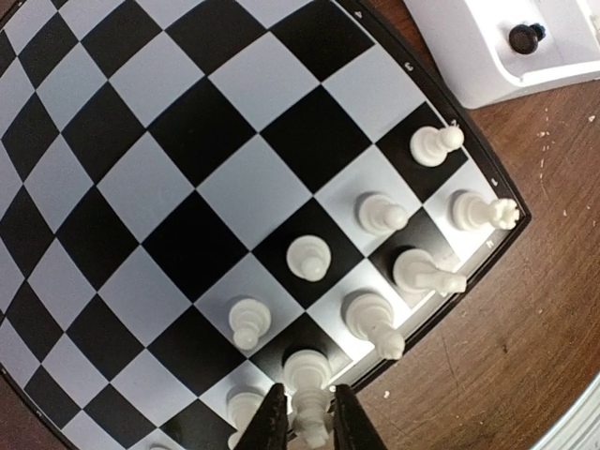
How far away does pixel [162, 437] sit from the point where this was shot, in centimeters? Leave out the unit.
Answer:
12.1
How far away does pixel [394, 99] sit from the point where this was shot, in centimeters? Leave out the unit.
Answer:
11.7
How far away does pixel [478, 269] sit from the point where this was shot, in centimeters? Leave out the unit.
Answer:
12.8
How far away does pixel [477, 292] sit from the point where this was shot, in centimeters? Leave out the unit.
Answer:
14.7
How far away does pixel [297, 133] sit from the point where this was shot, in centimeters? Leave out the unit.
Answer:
11.5
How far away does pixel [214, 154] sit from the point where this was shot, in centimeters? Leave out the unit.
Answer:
11.3
